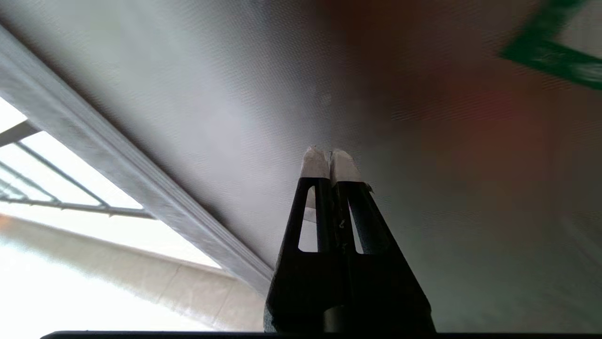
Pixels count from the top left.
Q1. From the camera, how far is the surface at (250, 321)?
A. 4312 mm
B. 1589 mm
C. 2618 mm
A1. B. 1589 mm

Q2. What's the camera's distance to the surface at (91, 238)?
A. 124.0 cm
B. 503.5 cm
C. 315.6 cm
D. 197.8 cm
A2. C. 315.6 cm

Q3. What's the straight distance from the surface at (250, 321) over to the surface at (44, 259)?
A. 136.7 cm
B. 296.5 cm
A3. B. 296.5 cm

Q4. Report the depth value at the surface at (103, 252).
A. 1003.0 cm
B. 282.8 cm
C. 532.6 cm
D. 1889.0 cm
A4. B. 282.8 cm

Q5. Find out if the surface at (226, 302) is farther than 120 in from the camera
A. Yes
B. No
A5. B. No

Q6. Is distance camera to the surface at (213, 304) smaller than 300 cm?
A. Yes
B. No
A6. A. Yes

